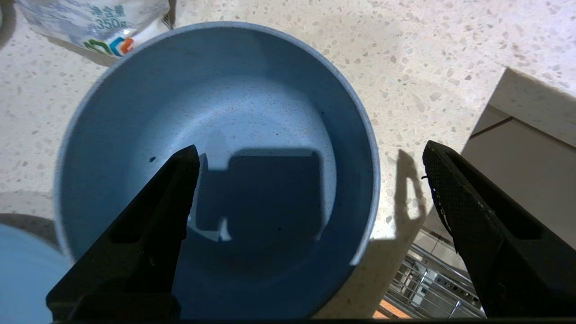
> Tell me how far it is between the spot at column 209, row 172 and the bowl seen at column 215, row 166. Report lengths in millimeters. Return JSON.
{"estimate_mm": 5}
